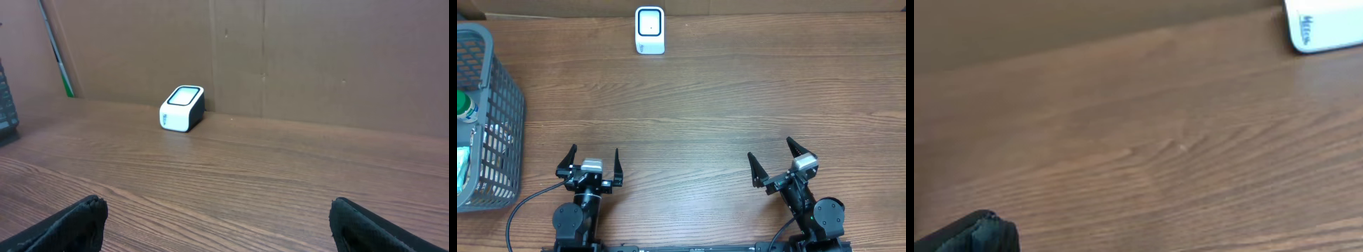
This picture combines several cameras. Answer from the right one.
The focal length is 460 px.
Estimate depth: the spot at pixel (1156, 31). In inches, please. Maybe 24.3 in.
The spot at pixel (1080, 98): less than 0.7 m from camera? Yes
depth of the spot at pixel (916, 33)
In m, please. About 0.730 m from the camera.
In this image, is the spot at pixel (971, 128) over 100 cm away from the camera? No
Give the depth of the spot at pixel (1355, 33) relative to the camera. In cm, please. Looks like 44.0 cm.
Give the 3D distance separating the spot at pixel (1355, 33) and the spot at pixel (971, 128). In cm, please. 42.0 cm or so.
